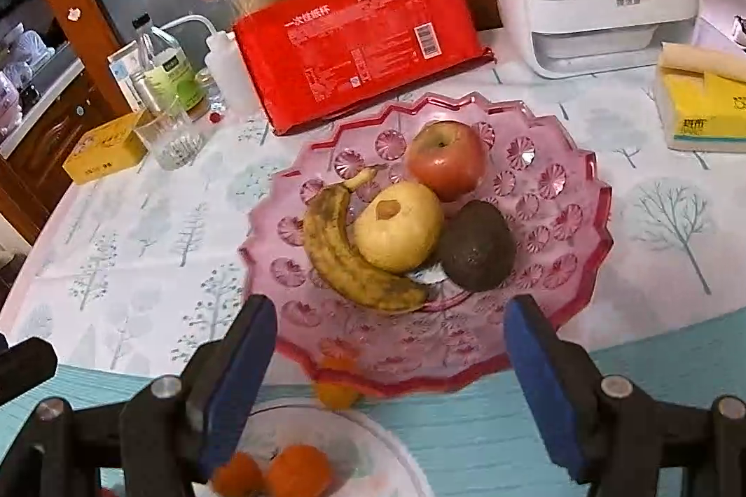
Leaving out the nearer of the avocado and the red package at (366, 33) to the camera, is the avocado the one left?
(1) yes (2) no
2

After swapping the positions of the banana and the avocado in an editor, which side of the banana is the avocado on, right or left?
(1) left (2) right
1

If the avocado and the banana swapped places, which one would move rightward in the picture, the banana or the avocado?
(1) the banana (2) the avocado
1

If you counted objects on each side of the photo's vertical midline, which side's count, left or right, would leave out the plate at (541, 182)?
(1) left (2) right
1

